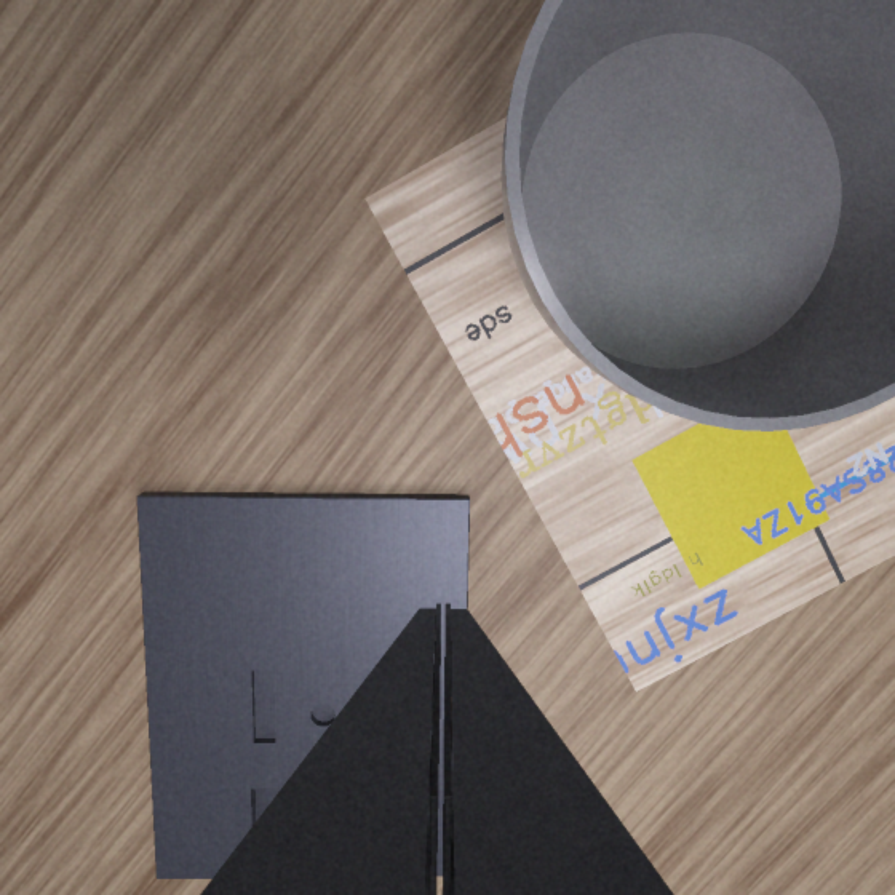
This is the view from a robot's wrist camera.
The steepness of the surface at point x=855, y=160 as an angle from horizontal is 77 deg.
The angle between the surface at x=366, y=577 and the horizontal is 0 deg.
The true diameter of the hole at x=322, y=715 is 1 cm.
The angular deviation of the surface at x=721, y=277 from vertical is 90 deg.
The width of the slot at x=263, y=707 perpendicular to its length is 1 cm.
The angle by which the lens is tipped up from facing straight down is 9 deg.
